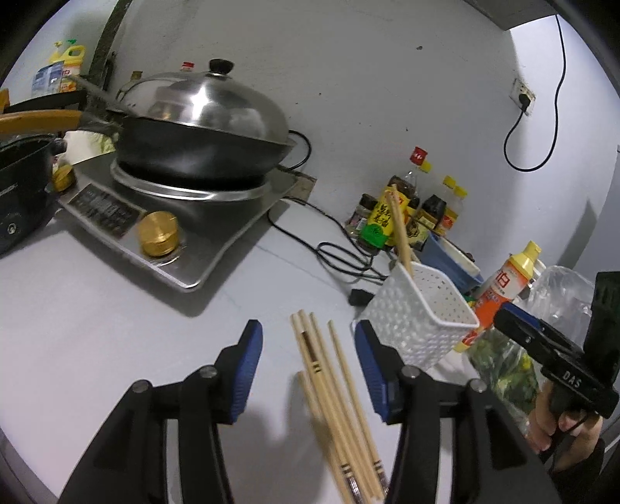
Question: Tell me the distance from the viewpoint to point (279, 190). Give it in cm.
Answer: 40.0

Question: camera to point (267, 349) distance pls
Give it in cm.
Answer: 24.2

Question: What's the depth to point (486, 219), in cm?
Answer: 55.5

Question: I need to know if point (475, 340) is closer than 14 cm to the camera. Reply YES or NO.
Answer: NO

